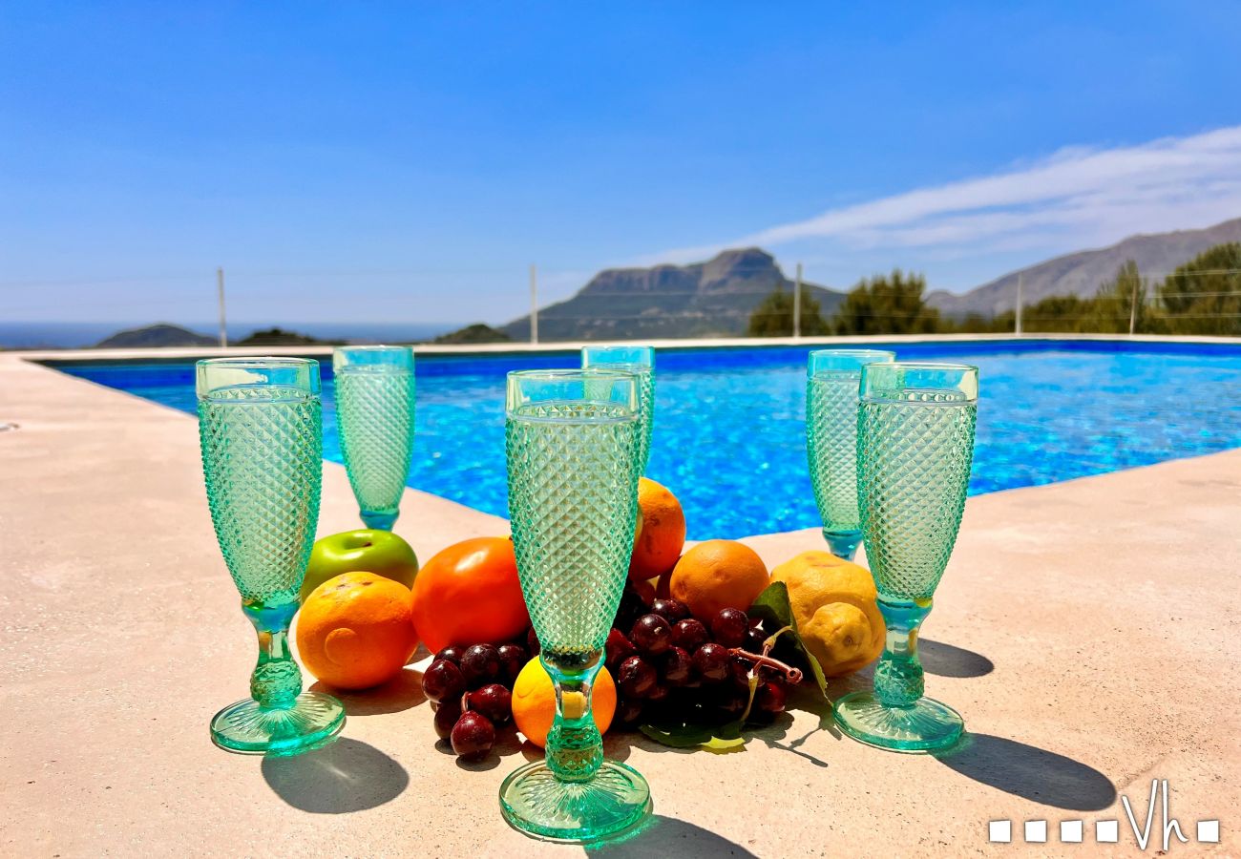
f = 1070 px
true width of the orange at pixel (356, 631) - 0.070 m.
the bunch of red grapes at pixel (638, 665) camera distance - 0.533 m.
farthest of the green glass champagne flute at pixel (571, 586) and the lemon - The lemon.
